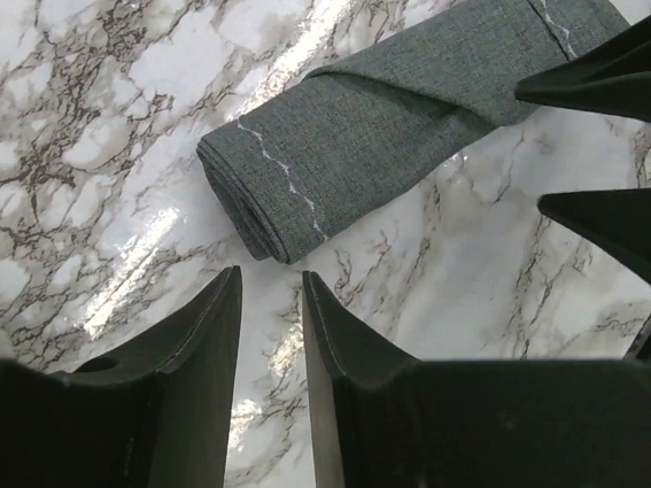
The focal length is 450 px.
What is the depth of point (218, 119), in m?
0.266
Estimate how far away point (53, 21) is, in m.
0.249
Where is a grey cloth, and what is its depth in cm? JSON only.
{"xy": [295, 170], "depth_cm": 23.0}
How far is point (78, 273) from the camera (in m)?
0.251
